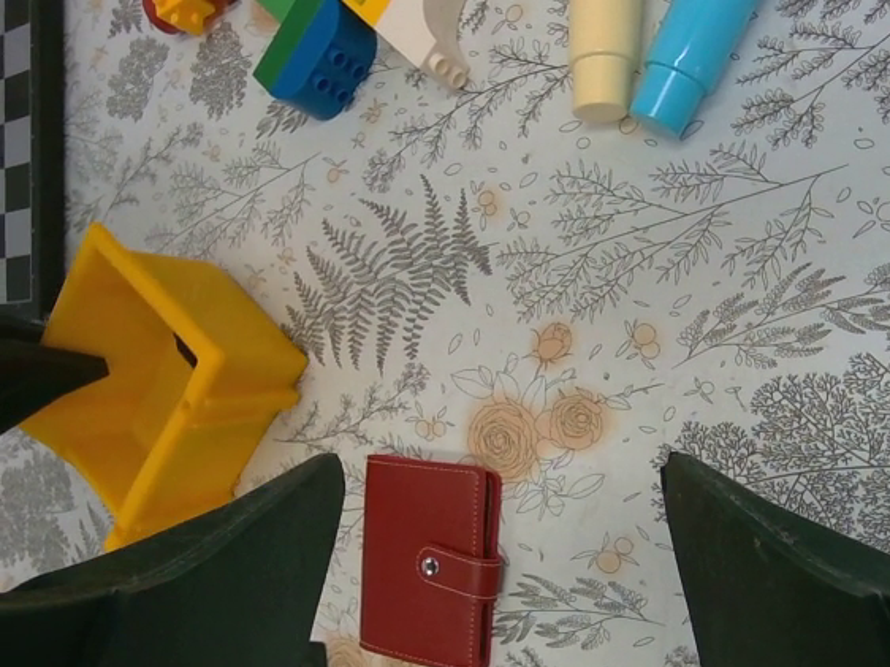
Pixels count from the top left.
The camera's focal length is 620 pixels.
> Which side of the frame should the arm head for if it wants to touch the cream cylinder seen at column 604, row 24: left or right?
right
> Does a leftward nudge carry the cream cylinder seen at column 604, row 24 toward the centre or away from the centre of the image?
toward the centre
